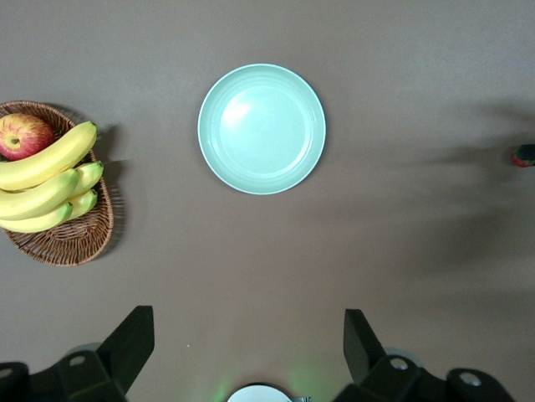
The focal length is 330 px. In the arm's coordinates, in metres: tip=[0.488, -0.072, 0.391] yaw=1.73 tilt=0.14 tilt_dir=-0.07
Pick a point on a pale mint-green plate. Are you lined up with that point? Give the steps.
Pale mint-green plate: at (262, 128)
Going straight down, the gripper lands at: (271, 191)
Gap right in the image: about -0.012 m
Gap up in the image: about 0.100 m
Image right, in the arm's axes = (cos(yaw), sin(yaw)) = (cos(1.73), sin(1.73)) = (-0.159, 0.987)
Image up, in the arm's axes = (-sin(yaw), cos(yaw)) = (-0.987, -0.159)
Move = gap right * image right + gap up * image up = -0.012 * (-0.159, 0.987) + 0.100 * (-0.987, -0.159) = (-0.097, -0.028) m
New position = tip + move = (0.488, -0.072) + (-0.097, -0.028) = (0.391, -0.100) m
Distance to move = sqrt((-0.097)^2 + (-0.028)^2) = 0.101 m
Lined up (within 0.02 m)? 0.101 >= 0.02, so no
